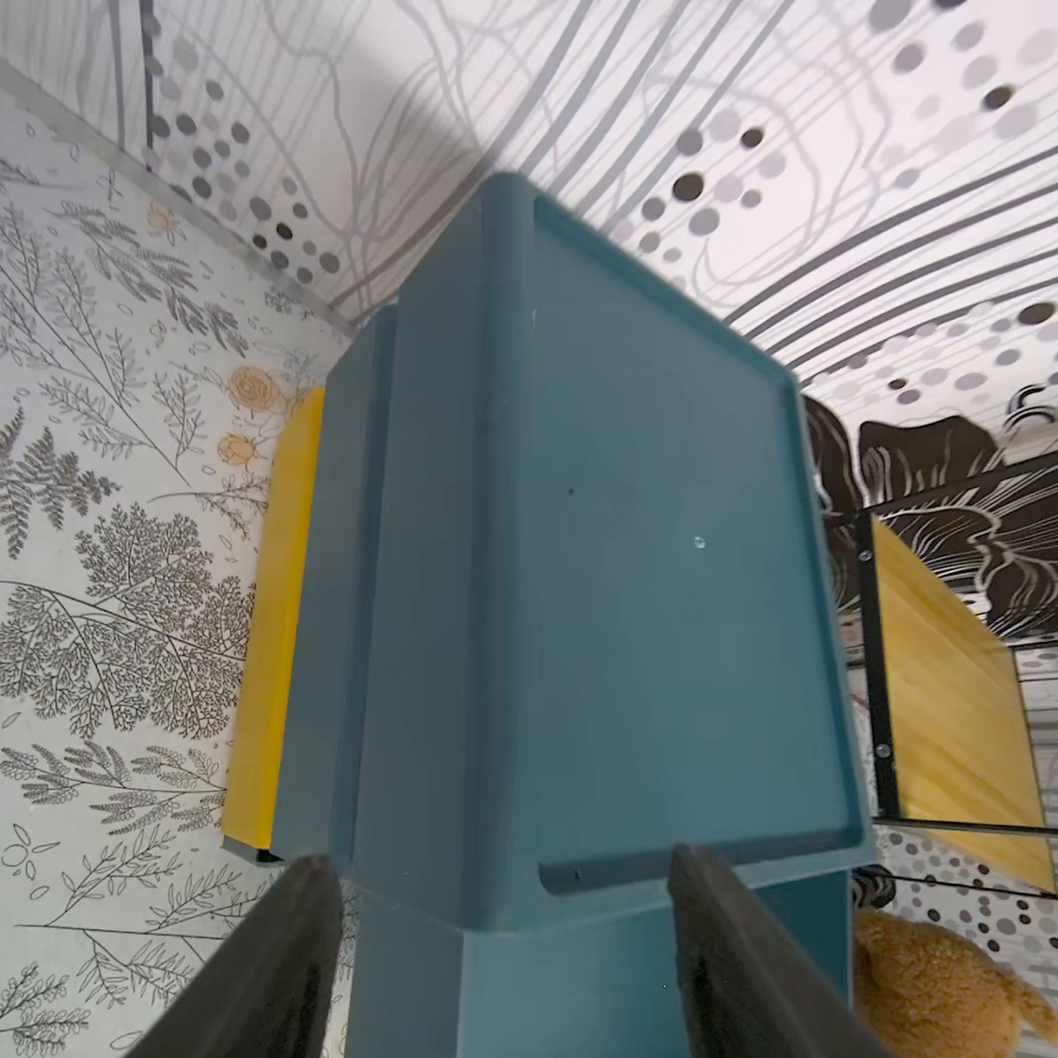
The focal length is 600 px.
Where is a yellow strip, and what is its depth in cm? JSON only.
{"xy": [250, 801], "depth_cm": 25.7}
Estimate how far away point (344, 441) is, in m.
0.253
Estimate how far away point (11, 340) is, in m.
0.289
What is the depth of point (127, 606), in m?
0.292
